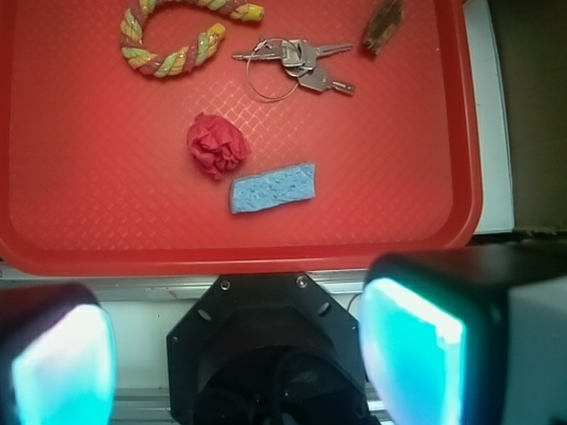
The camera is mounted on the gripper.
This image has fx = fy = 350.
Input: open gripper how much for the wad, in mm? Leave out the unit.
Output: 47
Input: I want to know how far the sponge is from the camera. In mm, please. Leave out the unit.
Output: 267
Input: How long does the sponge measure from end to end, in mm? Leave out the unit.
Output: 68
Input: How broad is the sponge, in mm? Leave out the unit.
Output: 27
